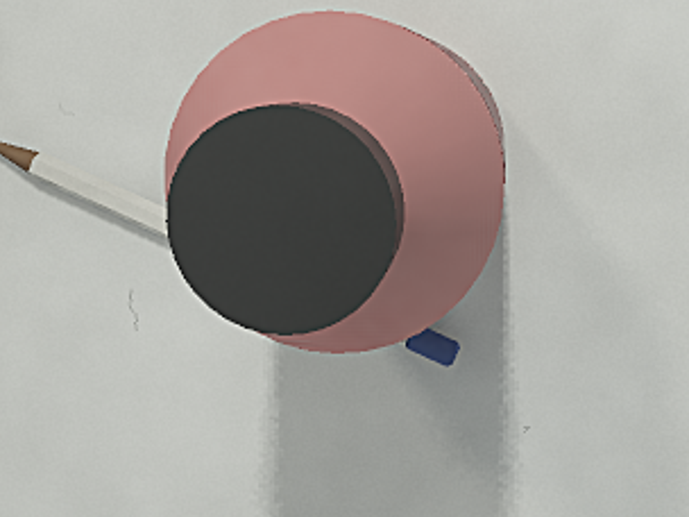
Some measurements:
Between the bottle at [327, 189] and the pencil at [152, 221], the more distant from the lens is the pencil.
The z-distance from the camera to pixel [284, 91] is 0.173m.
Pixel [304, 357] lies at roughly 0.316m from the camera.
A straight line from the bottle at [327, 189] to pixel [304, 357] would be 0.169m long.
